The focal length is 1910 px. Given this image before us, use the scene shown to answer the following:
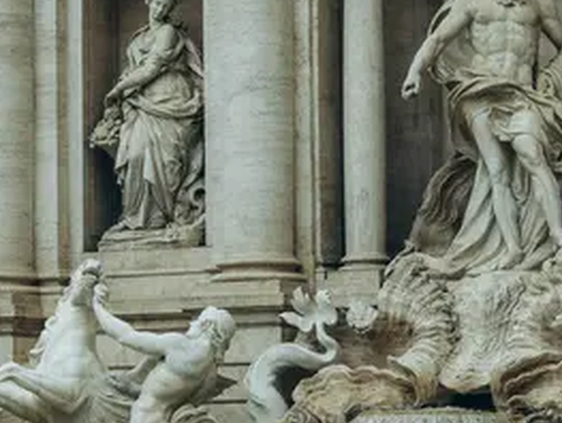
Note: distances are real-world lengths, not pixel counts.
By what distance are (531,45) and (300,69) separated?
2.59 metres

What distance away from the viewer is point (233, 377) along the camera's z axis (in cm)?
2037

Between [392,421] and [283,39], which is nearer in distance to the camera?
[392,421]

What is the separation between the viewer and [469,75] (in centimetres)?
2005

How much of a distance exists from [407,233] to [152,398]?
16.9 feet

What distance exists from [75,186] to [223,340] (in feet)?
17.1

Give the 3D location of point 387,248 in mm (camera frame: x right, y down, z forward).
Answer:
(1203, 422, 21561)

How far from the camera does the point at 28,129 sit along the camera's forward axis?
22.7 metres

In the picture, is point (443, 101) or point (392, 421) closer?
point (392, 421)

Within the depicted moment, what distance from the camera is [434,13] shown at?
22333mm

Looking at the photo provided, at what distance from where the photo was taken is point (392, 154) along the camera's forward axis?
22.1 metres

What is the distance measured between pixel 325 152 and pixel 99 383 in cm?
428

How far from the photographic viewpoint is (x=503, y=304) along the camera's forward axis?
1907cm

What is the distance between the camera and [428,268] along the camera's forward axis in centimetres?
1981

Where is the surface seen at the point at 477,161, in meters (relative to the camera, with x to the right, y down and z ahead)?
(2.08, -0.53, 20.34)

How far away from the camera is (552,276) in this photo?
751 inches

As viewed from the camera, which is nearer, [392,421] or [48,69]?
[392,421]

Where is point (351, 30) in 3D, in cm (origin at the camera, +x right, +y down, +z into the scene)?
(77, -197, 2101)

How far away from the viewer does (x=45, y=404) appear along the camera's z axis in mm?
18142

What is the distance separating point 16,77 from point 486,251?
6218mm

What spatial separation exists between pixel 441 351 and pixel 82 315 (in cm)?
362
